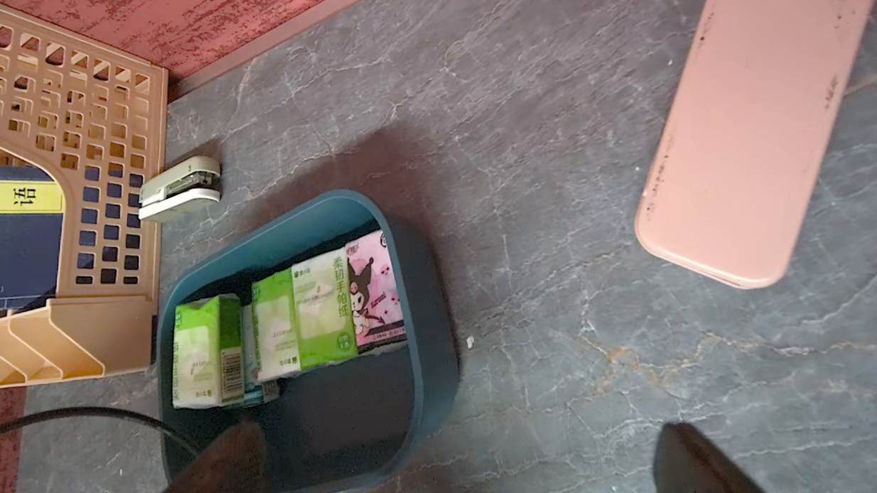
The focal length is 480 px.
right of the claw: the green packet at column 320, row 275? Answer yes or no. no
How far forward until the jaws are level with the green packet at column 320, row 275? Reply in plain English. Approx. 0.227 m.
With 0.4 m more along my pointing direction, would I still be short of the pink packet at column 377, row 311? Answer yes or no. no
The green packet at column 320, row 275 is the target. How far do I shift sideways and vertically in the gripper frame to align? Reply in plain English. It's 0.100 m left and 0.129 m down.
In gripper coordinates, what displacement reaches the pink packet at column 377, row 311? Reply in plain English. It's 0.052 m left, 0.127 m down and 0.188 m forward.
